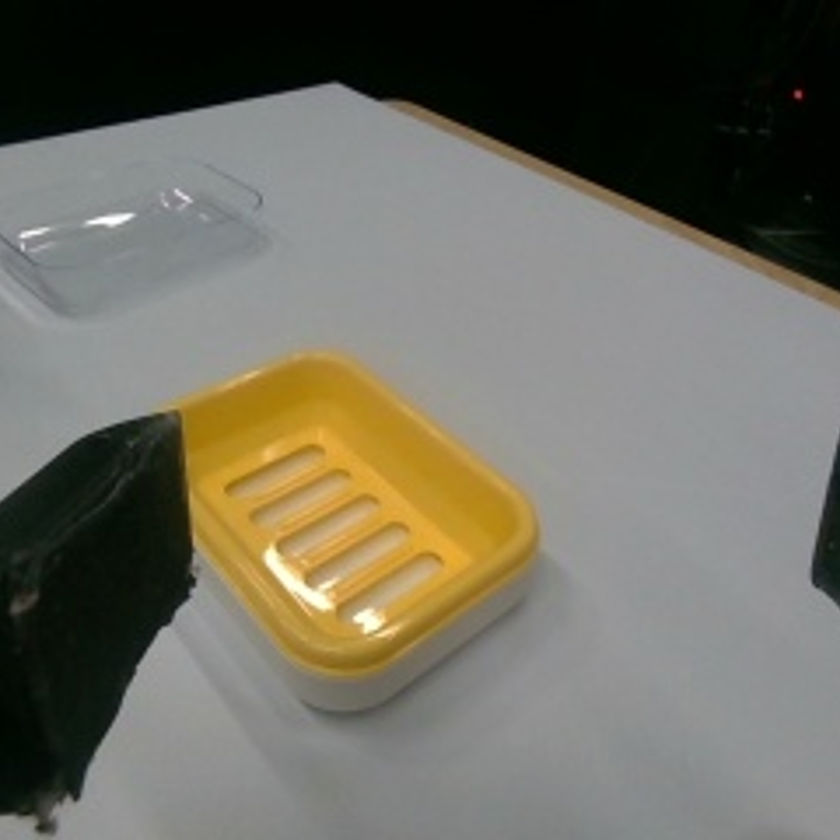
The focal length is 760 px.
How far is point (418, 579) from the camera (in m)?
0.26
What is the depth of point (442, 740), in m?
0.22
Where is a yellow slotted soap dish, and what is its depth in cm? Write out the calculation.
Position in the image: (369, 533)
Endpoints: (225, 591), (442, 431)
Size in the image = sqrt((442 - 225)^2 + (591 - 431)^2) = 270 px
Actual size: about 9.4 cm
Distance = focal length * actual size / size in the image = 760 * 9.4 / 270 = 26.5 cm
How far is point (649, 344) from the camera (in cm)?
39.7
